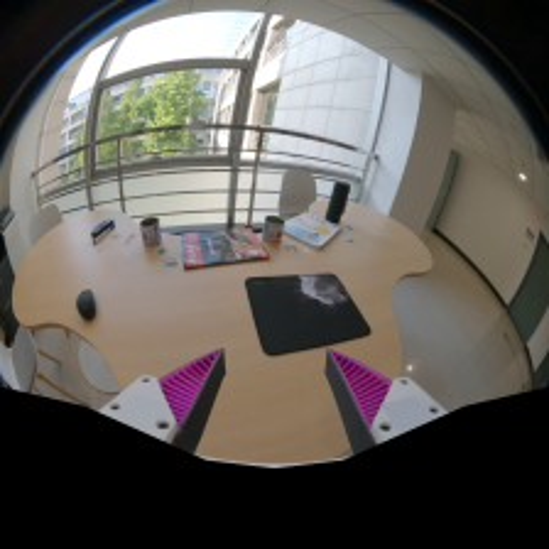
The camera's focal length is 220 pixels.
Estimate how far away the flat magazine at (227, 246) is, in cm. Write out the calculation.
True size ≈ 27.6 cm
Edge pixels: (181, 250), (262, 244)
Size in pixels = √((262 - 181)² + (250 - 244)²) = 81 px
Depth = focal length × true size / size in pixels = 220 × 27.6 / 81 = 75.0 cm
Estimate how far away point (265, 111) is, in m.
1.560
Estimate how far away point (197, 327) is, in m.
0.450
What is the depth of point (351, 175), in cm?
223.1
